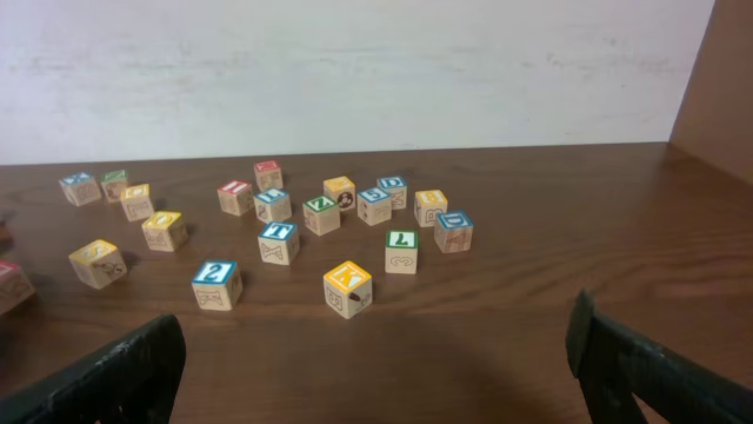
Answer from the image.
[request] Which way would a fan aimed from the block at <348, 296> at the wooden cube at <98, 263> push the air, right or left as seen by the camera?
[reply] left
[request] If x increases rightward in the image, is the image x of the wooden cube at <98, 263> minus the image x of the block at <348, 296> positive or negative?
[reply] negative
